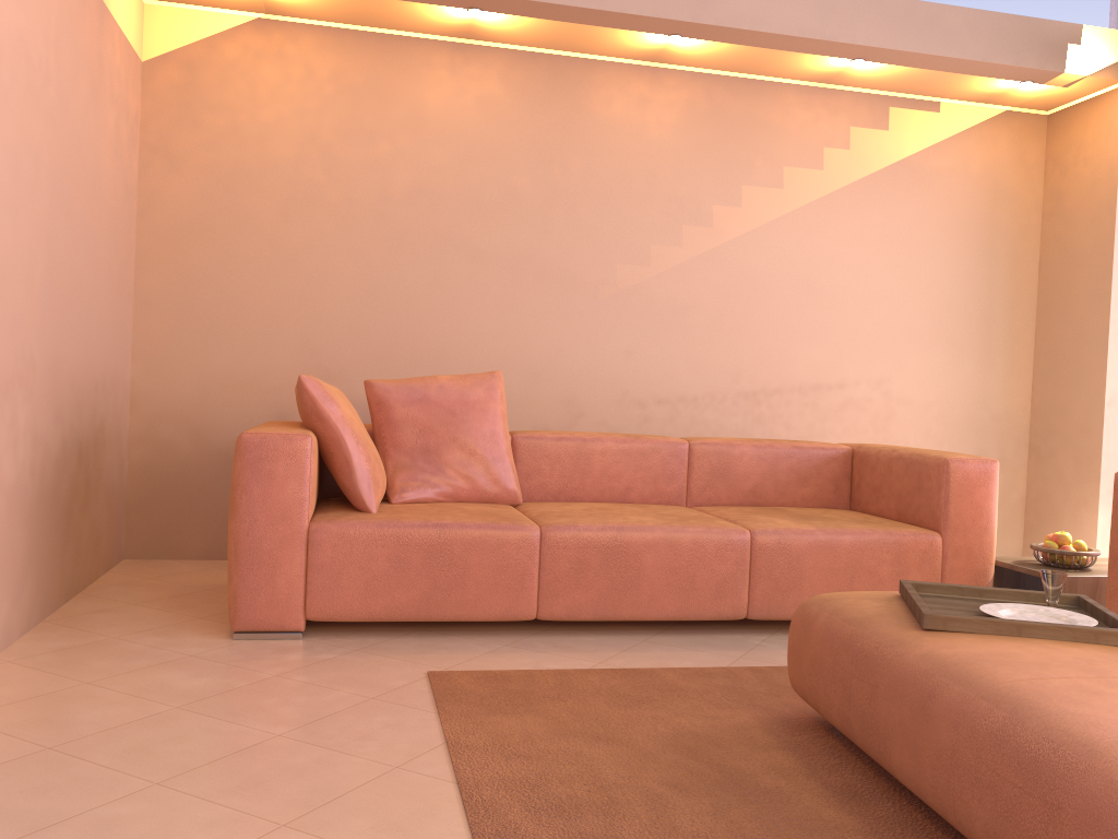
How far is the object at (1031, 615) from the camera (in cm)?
218.0
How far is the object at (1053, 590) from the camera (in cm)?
233.7
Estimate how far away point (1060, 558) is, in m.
3.584
